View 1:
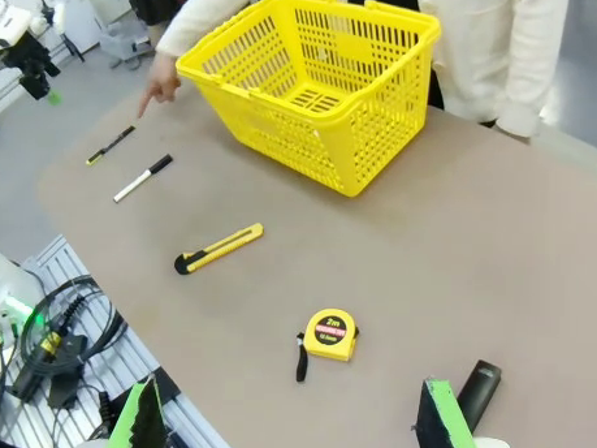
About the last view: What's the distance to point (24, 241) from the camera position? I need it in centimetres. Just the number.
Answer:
241.6
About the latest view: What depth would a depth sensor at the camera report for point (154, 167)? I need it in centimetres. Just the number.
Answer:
86.4
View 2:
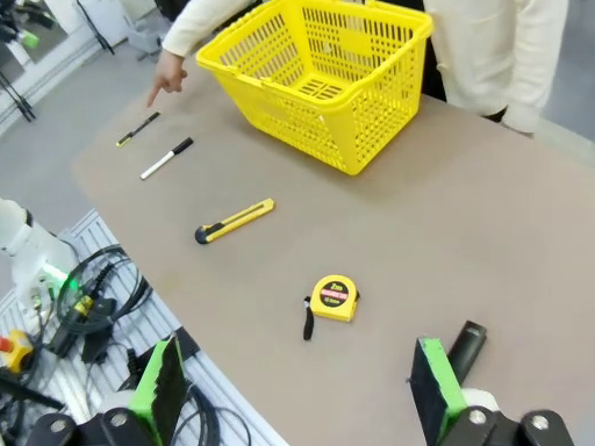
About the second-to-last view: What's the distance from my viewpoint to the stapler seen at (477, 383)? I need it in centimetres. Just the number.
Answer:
44.0
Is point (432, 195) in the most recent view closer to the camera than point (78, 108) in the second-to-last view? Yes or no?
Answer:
yes
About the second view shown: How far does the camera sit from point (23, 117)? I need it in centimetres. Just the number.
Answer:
369.9
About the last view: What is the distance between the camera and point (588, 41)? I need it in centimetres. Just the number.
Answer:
205.2
